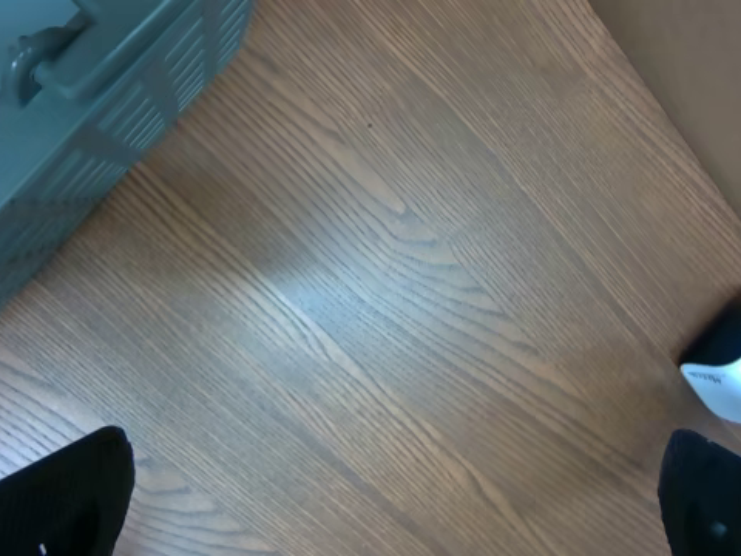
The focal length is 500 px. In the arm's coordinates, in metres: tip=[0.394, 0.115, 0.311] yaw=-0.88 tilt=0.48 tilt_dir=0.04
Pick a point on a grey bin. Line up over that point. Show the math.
Grey bin: pixel (14, 152)
Spot straight below the gripper: (269, 288)
Gap right in the picture ~ -0.095 m
Gap up in the picture ~ 0.068 m
Picture right, in the arm's axes = (cos(yaw), sin(yaw)) = (cos(-0.88), sin(-0.88)) = (0.637, -0.771)
Picture up, in the arm's axes = (-sin(yaw), cos(yaw)) = (0.771, 0.637)
Move = gap right * picture right + gap up * picture up = -0.095 * (0.637, -0.771) + 0.068 * (0.771, 0.637) = (-0.008, 0.117) m
Target = tip + move = (0.394, 0.115) + (-0.008, 0.117) = (0.386, 0.232) m
Length of the move = sqrt((-0.008)**2 + 0.117**2) = 0.117 m
Lined up already (within 0.02 m)? 0.117 >= 0.02, so no
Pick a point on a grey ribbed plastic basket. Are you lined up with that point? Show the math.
Grey ribbed plastic basket: pixel (2, 195)
Spot straight below the gripper: (269, 288)
Gap right in the picture ~ -0.100 m
Gap up in the picture ~ 0.054 m
Picture right, in the arm's axes = (cos(yaw), sin(yaw)) = (cos(-0.88), sin(-0.88)) = (0.637, -0.771)
Picture up, in the arm's axes = (-sin(yaw), cos(yaw)) = (0.771, 0.637)
Move = gap right * picture right + gap up * picture up = -0.100 * (0.637, -0.771) + 0.054 * (0.771, 0.637) = (-0.022, 0.111) m
Target = tip + move = (0.394, 0.115) + (-0.022, 0.111) = (0.372, 0.226) m
Length of the move = sqrt((-0.022)**2 + 0.111**2) = 0.113 m
Lined up (within 0.02 m)? 0.113 >= 0.02, so no
